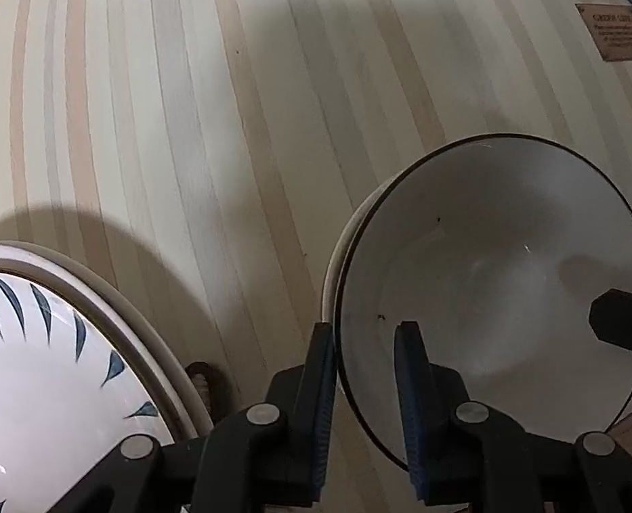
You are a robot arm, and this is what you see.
Question: I want the depth gap: how far behind the spot at [591, 404] is the spot at [229, 30]?
Answer: About 8.0 cm

Question: Along the viewing direction, how far away is the spot at [87, 319]?
Answer: About 14.8 cm

Question: Along the viewing direction, how far away is the spot at [45, 190]?
Answer: About 19.2 cm

Question: What's the 3D distance the spot at [88, 99] to the spot at [45, 190]?
Answer: About 5.5 cm

